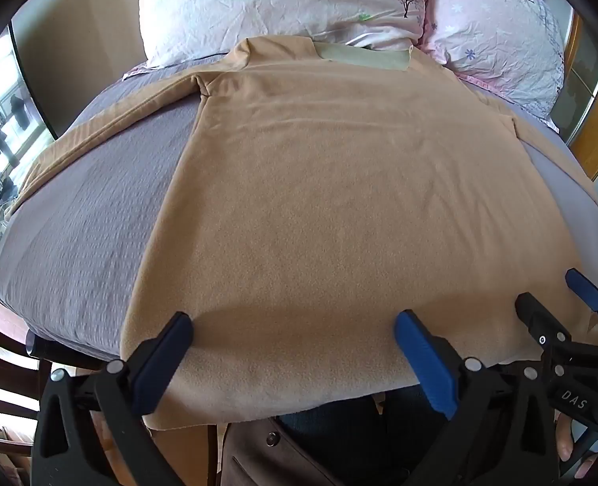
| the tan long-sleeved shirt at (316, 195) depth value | 14.9 centimetres |
